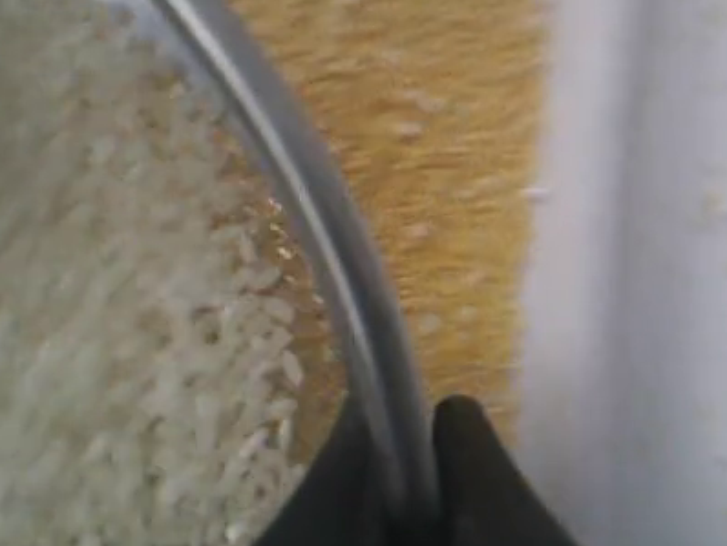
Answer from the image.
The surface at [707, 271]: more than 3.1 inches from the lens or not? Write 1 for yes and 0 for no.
1
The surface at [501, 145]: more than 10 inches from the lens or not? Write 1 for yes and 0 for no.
0
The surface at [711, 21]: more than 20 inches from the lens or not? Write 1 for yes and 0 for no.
0
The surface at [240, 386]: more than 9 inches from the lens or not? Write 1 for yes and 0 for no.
0
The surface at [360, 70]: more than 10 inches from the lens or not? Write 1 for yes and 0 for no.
0
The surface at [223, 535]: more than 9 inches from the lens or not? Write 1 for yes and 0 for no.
0
